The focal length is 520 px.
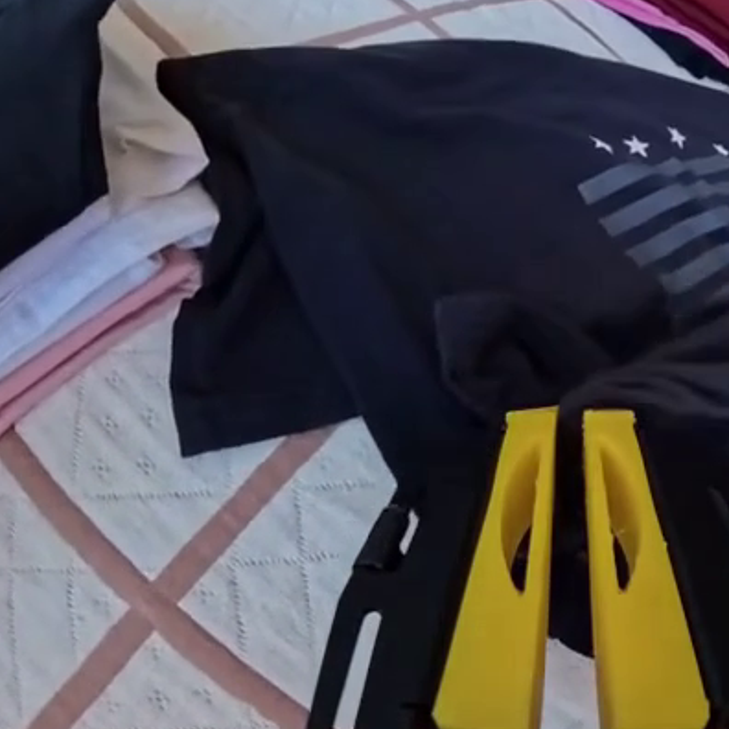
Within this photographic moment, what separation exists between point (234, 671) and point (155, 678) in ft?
0.095

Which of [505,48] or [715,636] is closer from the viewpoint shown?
[715,636]

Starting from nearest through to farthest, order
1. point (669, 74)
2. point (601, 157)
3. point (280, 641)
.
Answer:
point (280, 641)
point (601, 157)
point (669, 74)

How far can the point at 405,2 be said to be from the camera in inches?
14.16

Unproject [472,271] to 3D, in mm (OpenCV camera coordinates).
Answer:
(50, -45, 245)

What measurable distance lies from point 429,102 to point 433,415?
191mm

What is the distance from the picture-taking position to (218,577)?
176 millimetres

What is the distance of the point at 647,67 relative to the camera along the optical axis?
16.51 inches

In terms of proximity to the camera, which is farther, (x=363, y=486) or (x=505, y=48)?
(x=505, y=48)

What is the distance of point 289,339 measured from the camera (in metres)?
0.213

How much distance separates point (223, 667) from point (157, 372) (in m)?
0.111

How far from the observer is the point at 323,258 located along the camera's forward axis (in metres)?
0.220

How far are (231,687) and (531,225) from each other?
25.7 centimetres

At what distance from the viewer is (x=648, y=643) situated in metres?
0.058

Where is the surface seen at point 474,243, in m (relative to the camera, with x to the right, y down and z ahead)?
(0.052, -0.060, 0.252)

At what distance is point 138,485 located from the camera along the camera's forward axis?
186 millimetres

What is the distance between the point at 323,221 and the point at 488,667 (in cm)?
19.0

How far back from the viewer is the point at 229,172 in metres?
0.217

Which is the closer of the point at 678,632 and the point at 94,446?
the point at 678,632

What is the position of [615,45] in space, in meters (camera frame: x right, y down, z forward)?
(0.218, -0.326, 0.419)

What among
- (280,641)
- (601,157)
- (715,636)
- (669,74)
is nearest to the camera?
(715,636)

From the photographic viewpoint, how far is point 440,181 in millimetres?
263

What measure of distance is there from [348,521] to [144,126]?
18.0cm
